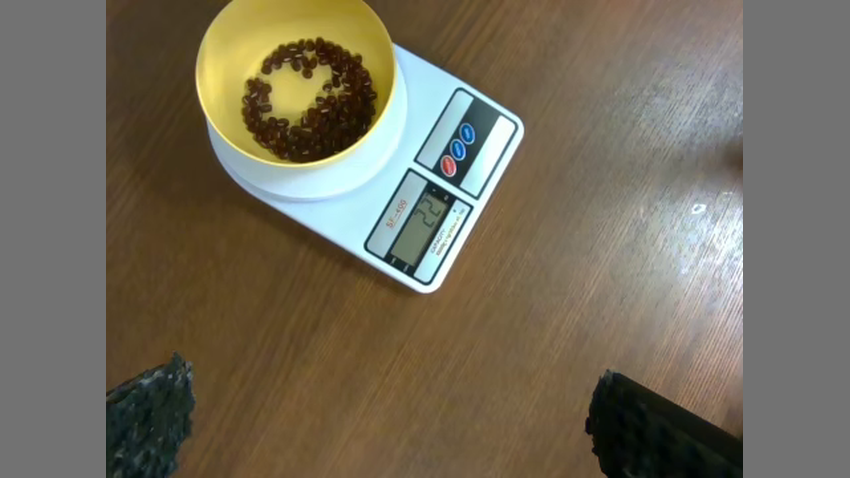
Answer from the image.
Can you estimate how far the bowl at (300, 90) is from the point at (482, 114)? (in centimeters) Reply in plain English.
Roughly 13.4 cm in a straight line.

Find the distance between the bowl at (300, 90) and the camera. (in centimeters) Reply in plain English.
29.3 cm or so.

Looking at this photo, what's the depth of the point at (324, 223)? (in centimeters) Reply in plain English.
About 30.3 cm.

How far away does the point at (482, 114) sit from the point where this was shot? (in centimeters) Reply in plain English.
32.8 cm or so.

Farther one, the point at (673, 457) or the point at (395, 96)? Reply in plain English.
My answer is the point at (395, 96).

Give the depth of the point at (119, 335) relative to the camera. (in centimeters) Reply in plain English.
30.4 cm or so.

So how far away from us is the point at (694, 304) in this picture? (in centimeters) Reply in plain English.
About 34.1 cm from the camera.

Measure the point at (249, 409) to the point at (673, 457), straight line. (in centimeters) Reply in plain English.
Best guess: 29.7 cm.

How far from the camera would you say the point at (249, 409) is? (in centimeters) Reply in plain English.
30.4 cm, roughly.

